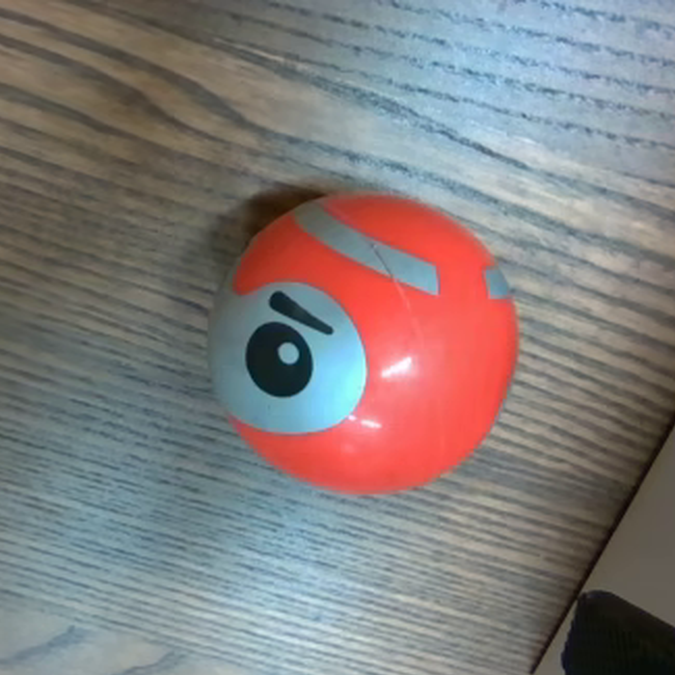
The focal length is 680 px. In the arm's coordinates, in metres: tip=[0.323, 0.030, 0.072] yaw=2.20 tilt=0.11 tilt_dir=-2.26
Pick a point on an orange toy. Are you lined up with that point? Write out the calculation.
Orange toy: at (362, 325)
Going straight down, the gripper lands at: (249, 399)
Gap right in the image ≈ 0.019 m
Gap up in the image ≈ 0.036 m
Image right, in the arm's axes = (cos(yaw), sin(yaw)) = (cos(2.20), sin(2.20)) = (-0.589, 0.808)
Image up, in the arm's axes = (-sin(yaw), cos(yaw)) = (-0.808, -0.589)
Move = gap right · image right + gap up · image up = 0.019 · (-0.589, 0.808) + 0.036 · (-0.808, -0.589) = (-0.040, -0.006) m
Goal = tip + move = (0.323, 0.030) + (-0.040, -0.006) = (0.283, 0.024) m
Distance to move = √((-0.040)² + (-0.006)²) = 0.040 m
Lined up (within 0.02 m)? 0.040 ≥ 0.02, so no
